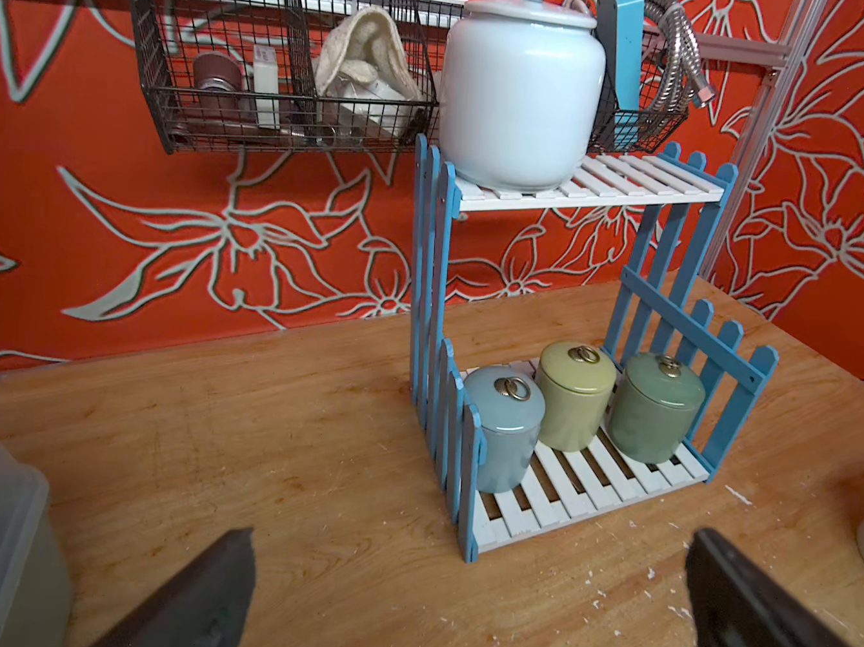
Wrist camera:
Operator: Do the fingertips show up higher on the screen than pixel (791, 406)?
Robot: no
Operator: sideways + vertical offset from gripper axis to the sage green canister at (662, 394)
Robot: right: 7.8 inches, then down: 7.3 inches
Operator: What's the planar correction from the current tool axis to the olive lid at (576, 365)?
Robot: right: 4.5 inches, then down: 6.5 inches
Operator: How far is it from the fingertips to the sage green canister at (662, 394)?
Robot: 15.5 inches
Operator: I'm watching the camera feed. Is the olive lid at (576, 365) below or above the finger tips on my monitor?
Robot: above
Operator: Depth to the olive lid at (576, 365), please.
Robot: 17.5 inches
